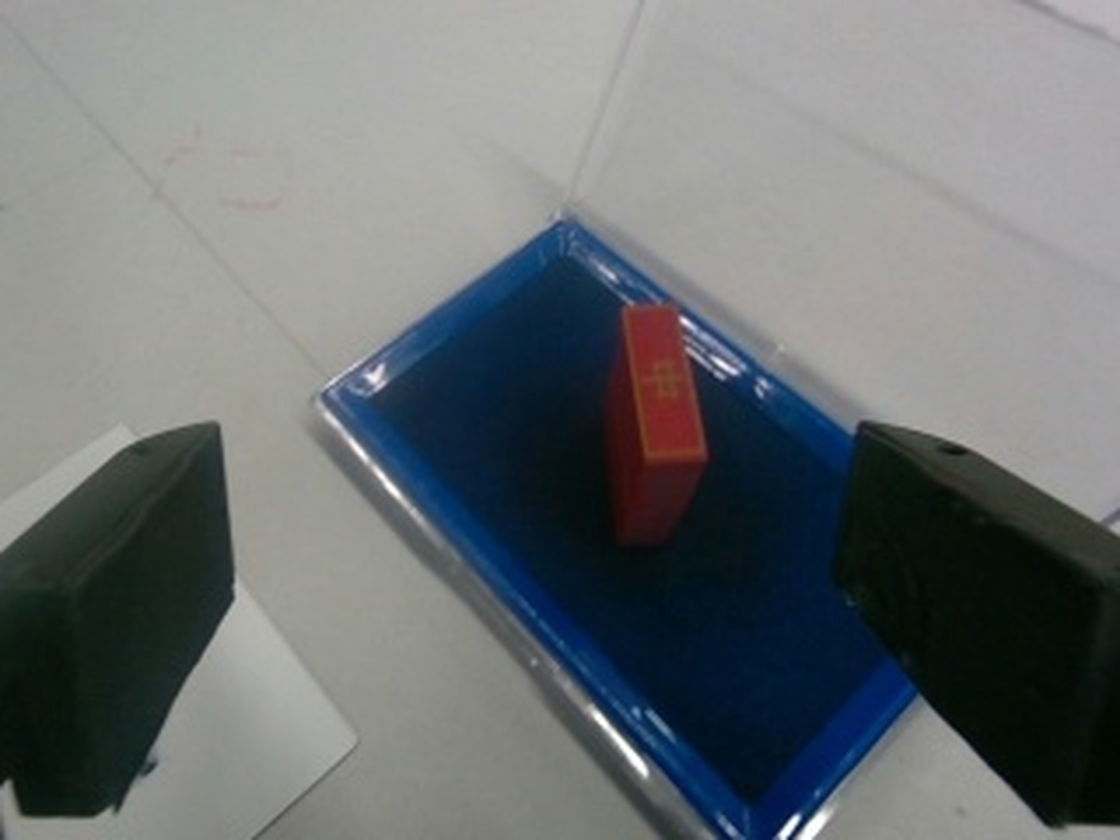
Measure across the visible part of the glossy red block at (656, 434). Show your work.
Actual size ≈ 4.6 cm
Edge pixels: (646, 306), (665, 536)
Size in pixels = √((665 − 646)² + (536 − 306)²) = 231 px
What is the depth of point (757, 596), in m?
0.154
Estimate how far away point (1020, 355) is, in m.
0.193
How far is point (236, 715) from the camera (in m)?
0.164
